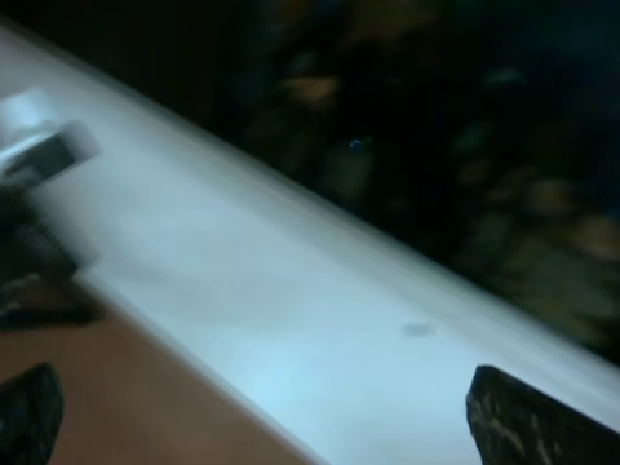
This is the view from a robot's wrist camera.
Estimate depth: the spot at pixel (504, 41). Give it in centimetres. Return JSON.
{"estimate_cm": 143.3}

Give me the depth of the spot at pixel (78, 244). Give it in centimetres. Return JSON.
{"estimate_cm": 80.1}

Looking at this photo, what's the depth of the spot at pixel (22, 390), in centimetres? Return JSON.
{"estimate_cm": 7.5}

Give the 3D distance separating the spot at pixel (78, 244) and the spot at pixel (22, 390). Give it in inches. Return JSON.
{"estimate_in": 32.9}

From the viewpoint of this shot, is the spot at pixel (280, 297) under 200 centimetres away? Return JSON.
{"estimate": true}

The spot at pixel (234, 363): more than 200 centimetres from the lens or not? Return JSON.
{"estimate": false}

